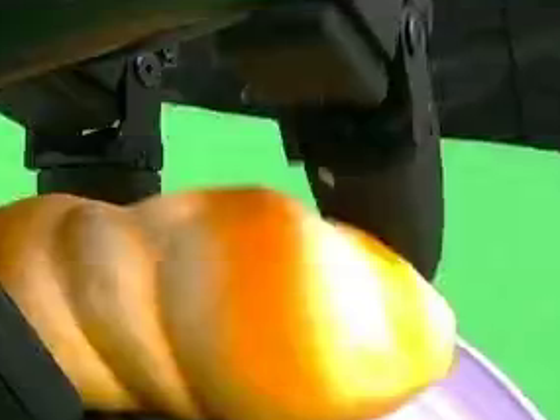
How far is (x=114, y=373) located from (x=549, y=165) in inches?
15.63

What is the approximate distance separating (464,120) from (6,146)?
0.633m

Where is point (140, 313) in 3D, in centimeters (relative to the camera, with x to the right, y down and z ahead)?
(-1.8, 1.3, 10.2)

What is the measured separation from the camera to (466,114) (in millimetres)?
891

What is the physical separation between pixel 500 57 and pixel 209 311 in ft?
2.657

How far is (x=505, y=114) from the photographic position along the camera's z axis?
0.885 meters

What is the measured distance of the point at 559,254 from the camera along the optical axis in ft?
1.168

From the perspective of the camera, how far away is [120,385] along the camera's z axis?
10.2 cm

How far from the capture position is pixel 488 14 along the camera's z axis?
0.826 metres

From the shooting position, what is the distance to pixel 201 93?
859mm

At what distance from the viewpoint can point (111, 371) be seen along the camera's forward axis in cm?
10.1

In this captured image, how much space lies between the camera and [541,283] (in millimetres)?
332

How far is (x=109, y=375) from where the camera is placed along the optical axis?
101 millimetres

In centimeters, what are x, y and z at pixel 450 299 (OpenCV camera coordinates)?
(6.9, 3.6, 31.0)

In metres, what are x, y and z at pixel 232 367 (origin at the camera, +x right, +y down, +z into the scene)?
(-0.006, 0.021, 0.103)
